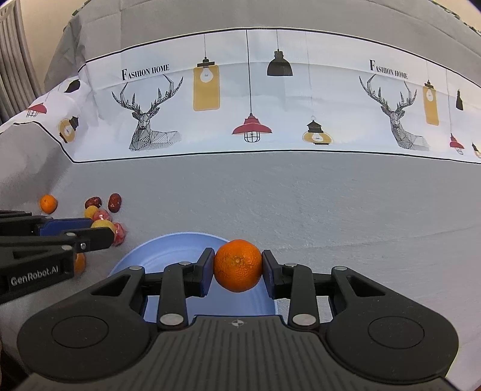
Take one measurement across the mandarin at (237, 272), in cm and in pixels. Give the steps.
Actual span ~ 3.2 cm
Edge pixels: (237, 239), (238, 292)
Apparent span = sqrt((238 - 237)**2 + (292 - 239)**2) = 53 px
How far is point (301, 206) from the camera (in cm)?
32.2
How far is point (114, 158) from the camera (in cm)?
44.1
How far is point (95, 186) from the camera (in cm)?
38.3
